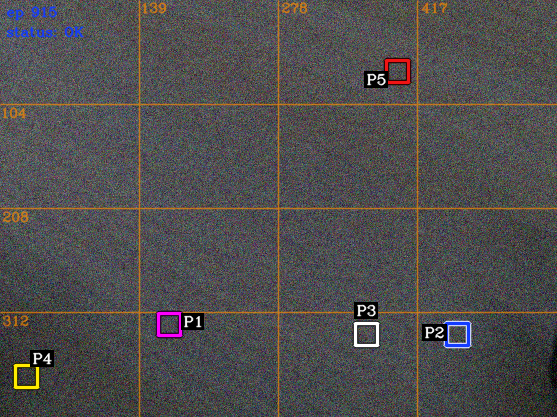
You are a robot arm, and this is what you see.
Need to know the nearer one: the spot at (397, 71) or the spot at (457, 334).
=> The spot at (457, 334).
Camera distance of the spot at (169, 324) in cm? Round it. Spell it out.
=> Eleven centimetres.
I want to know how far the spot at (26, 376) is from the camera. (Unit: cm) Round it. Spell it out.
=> Ten centimetres.
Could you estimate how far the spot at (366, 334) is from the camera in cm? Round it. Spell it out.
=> Eleven centimetres.
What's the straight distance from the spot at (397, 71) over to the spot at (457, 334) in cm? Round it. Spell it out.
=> Five centimetres.
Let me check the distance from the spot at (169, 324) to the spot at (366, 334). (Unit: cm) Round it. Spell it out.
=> Three centimetres.
